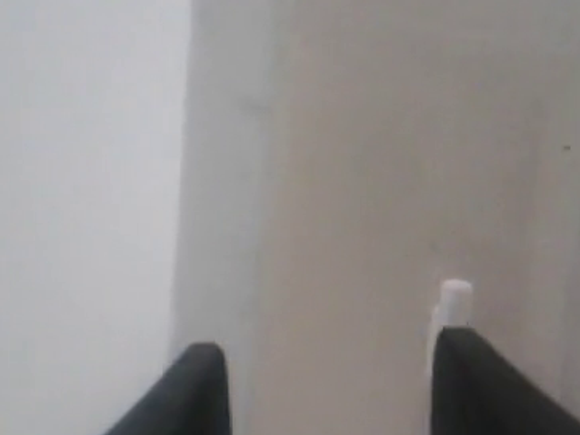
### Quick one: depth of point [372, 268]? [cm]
15.5 cm

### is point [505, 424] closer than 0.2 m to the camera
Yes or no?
Yes

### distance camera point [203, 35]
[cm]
14.7 cm

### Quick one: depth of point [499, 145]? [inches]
6.1 in

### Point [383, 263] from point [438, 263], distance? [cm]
1.1 cm

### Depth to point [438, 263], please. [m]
0.156 m

